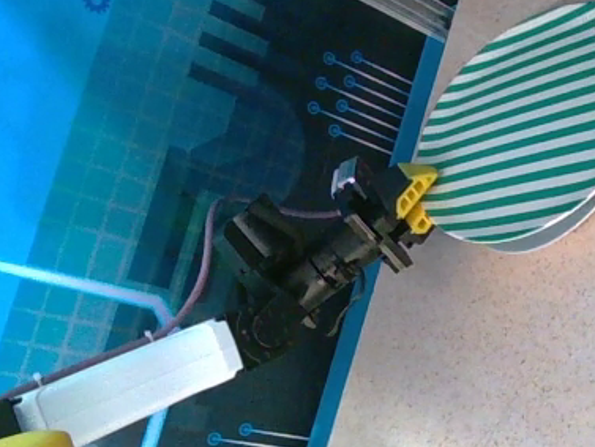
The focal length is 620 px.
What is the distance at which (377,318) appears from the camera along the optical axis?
0.789 meters

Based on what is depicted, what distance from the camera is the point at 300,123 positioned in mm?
857

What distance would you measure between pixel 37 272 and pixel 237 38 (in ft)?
1.239

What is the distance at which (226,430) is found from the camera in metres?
0.842

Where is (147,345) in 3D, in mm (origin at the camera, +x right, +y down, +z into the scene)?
(-124, 102, 537)

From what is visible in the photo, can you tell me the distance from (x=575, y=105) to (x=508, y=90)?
3.70 inches

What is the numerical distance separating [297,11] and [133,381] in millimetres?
546

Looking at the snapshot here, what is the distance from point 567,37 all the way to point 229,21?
0.432m

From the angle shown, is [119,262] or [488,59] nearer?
[488,59]

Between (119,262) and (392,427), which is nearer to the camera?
(392,427)

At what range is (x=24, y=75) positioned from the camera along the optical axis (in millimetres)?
744

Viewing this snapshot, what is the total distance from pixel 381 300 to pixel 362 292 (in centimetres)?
6.0

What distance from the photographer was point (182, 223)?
81.0 centimetres

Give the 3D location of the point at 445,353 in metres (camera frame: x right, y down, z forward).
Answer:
(0.157, 0.137, 0.637)

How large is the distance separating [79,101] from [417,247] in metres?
0.437

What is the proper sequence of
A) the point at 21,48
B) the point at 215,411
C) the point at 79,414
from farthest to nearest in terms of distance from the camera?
the point at 215,411
the point at 21,48
the point at 79,414

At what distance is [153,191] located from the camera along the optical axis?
797 mm

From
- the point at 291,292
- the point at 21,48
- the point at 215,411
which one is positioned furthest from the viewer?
the point at 215,411

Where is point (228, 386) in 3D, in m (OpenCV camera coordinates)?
(-0.091, 0.217, 0.840)

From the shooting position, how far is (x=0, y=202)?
0.741 m

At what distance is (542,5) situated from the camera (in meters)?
0.660

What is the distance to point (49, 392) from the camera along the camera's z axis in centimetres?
49.3

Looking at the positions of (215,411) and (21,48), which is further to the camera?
(215,411)
